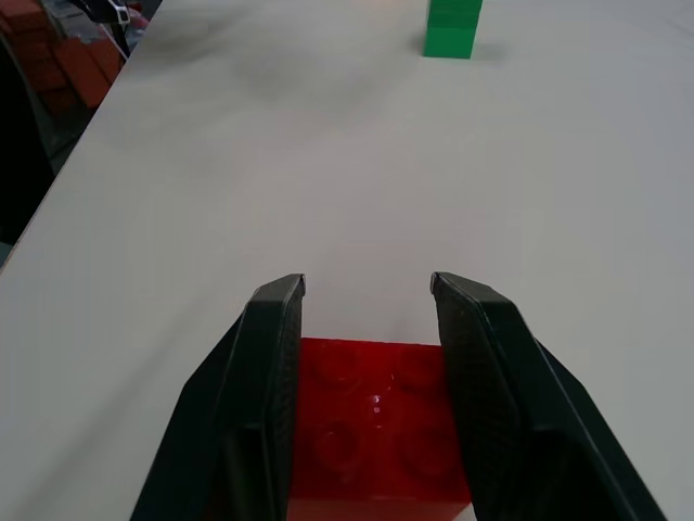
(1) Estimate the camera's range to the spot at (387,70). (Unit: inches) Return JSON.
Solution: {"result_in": 10.8}
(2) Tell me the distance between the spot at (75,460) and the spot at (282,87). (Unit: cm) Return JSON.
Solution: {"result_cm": 21.6}
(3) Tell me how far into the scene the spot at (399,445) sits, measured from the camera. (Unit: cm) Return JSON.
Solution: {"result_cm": 7.8}
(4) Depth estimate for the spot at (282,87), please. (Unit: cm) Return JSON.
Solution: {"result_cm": 25.9}
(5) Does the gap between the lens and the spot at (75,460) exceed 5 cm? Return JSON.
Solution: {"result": true}
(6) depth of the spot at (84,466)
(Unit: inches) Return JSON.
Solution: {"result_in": 4.7}
